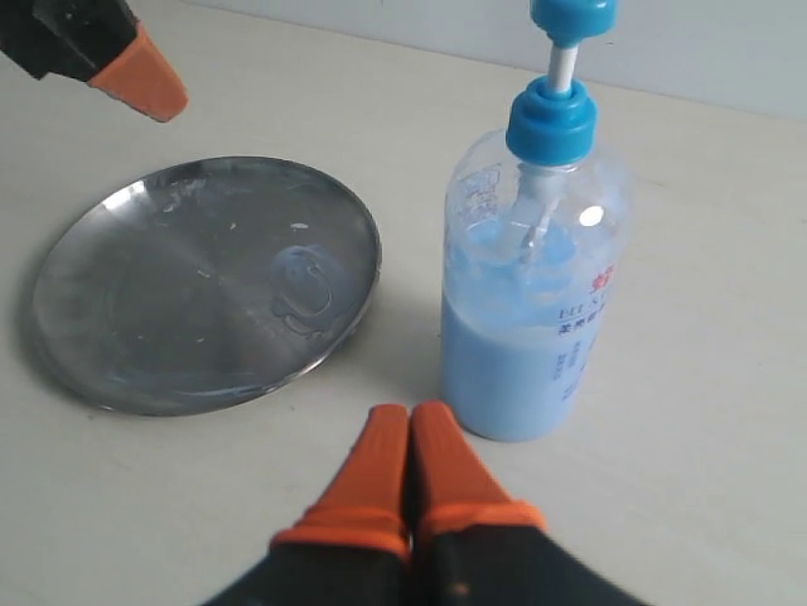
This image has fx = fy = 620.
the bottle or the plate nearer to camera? The bottle.
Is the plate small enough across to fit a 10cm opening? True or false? False.
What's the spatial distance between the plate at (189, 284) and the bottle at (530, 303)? 29.1cm.
